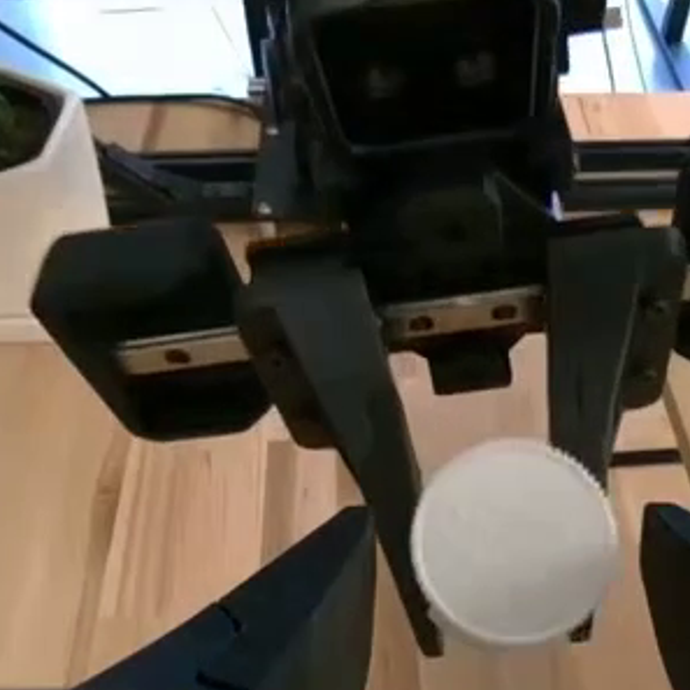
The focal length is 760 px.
Question: Judging by the image, how wide do you think the white cap at (514, 542) is? [inches]
Answer: 1.1

Question: Compute the depth of the white cap at (514, 542) in camera coordinates. [inches]
Answer: 3.8

